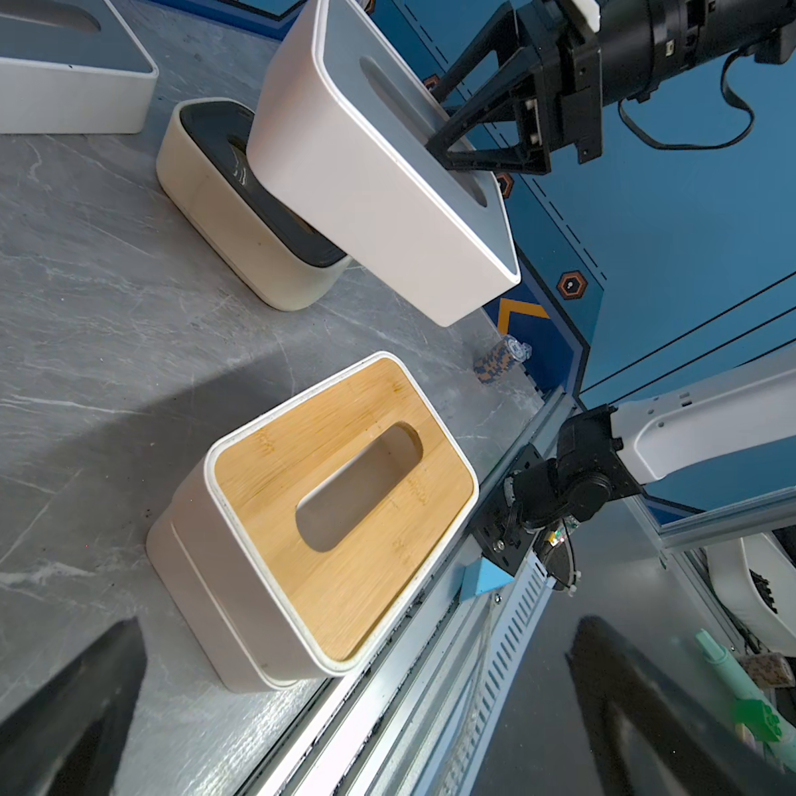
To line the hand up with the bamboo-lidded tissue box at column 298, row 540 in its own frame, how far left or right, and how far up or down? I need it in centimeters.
3.2 cm left, 7.7 cm down

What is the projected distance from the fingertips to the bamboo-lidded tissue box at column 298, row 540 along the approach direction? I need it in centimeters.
10.7 cm

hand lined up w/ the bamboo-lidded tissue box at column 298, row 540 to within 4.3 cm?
no

